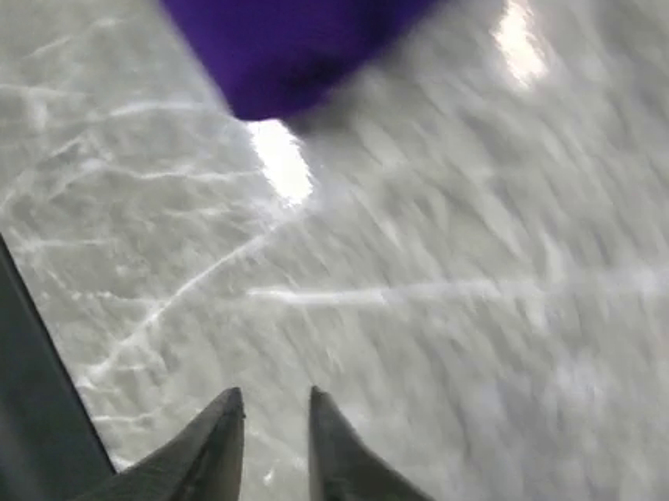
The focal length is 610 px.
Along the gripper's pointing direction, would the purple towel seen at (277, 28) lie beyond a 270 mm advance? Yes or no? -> no
